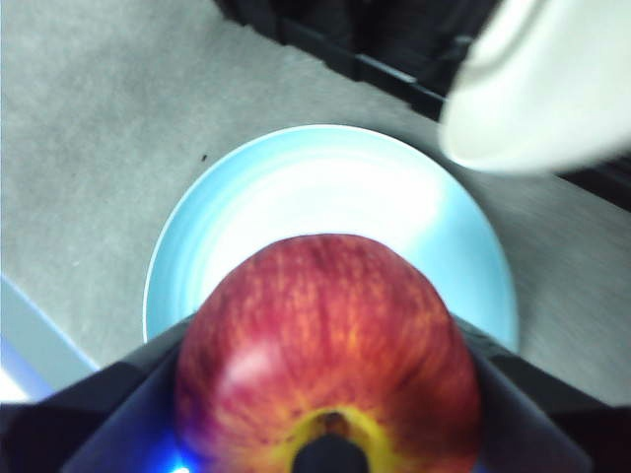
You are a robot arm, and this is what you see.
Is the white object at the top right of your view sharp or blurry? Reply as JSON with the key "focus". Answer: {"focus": "blurry"}
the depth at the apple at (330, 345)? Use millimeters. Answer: 81
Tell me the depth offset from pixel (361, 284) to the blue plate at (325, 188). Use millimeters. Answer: 180
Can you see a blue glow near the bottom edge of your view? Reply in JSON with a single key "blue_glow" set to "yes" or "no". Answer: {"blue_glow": "yes"}
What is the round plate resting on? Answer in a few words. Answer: A grey surface
